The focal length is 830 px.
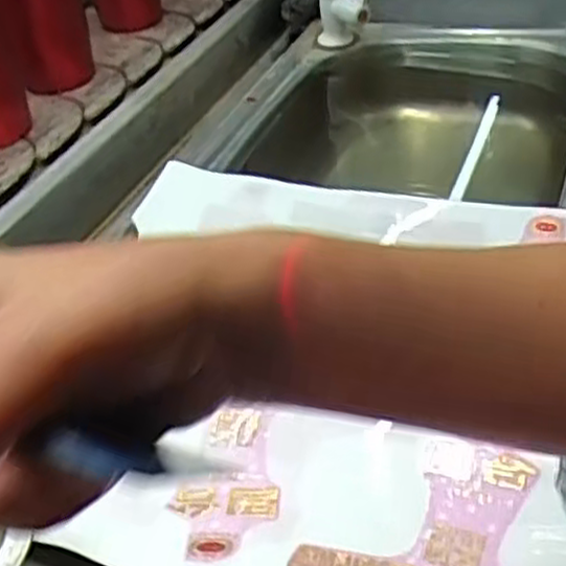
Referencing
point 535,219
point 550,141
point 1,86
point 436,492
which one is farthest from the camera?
point 550,141

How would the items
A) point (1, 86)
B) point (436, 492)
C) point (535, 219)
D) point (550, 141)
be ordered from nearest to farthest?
point (436, 492) → point (535, 219) → point (1, 86) → point (550, 141)

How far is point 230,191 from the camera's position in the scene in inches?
24.59

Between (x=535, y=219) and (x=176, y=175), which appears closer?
(x=535, y=219)

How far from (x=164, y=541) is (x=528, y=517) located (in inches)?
6.76

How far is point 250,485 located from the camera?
44.7cm

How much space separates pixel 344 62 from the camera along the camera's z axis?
0.917 m

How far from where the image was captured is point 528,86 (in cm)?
86.2

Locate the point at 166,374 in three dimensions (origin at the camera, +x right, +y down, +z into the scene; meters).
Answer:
(-0.031, 0.024, 0.227)

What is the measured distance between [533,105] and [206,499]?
62.0 cm

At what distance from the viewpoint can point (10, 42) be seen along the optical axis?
2.603ft

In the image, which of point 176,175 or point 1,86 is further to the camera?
point 1,86

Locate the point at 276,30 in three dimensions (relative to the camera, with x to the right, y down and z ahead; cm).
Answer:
(-0.8, -31.2, 101.3)

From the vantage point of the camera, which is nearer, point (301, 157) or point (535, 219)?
point (535, 219)

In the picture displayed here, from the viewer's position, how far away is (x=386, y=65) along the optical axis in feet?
3.051

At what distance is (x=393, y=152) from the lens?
3.027 ft

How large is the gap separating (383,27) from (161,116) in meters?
0.296

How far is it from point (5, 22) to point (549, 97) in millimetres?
558

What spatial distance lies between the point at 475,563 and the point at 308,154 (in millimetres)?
610

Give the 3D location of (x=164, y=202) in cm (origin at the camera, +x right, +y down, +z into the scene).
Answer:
(-9.1, -6.2, 63.8)

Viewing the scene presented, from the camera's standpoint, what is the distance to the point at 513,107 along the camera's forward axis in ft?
2.876

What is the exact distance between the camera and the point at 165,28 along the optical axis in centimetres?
97.1

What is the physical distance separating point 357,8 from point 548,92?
22.4 cm
